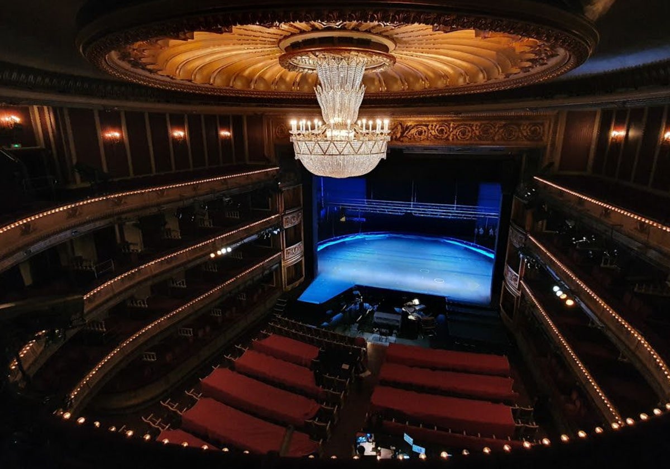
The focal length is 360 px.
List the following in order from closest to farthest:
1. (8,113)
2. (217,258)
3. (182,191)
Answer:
(8,113) → (182,191) → (217,258)

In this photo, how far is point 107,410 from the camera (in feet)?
31.5

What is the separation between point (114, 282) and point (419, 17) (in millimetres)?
8948

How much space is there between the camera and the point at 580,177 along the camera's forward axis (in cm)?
1092

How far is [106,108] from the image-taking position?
9617 millimetres

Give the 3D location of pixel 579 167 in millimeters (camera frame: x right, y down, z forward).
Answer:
(7580, -2083, 11289)

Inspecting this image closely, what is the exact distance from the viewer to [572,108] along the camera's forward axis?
9.48 meters

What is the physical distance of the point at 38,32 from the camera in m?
4.18

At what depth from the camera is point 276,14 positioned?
2.80 metres

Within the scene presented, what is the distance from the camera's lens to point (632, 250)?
641 cm

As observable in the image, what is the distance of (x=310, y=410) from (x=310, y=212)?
8.92 metres

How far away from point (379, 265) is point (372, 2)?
51.0ft

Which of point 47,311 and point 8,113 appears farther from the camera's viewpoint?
point 8,113

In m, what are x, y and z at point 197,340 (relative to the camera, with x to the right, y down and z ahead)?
(-4.59, 3.55, 12.16)

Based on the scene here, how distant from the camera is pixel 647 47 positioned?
448cm

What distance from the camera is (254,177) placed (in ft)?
44.5

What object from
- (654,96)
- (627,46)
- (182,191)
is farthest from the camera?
(182,191)

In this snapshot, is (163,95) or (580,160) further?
(580,160)

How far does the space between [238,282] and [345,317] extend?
14.6ft

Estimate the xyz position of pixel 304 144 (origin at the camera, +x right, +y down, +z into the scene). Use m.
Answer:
(-0.53, -1.55, 6.26)

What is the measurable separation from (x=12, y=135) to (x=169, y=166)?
4.62 m

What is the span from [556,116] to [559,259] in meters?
4.84

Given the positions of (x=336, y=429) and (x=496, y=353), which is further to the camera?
(x=496, y=353)
